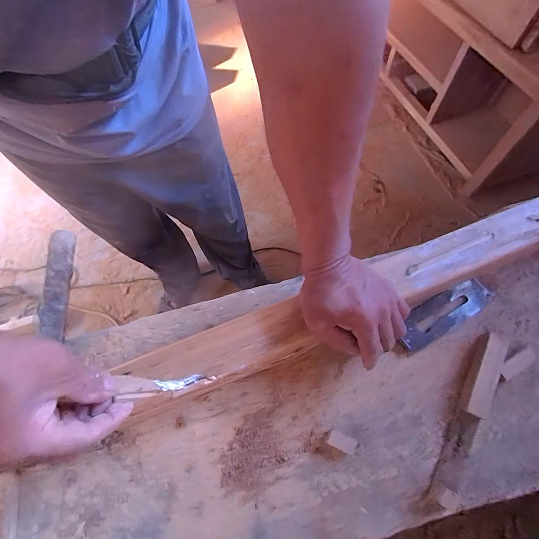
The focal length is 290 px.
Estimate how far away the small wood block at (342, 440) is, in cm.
32.2
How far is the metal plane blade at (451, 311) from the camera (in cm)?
37.8
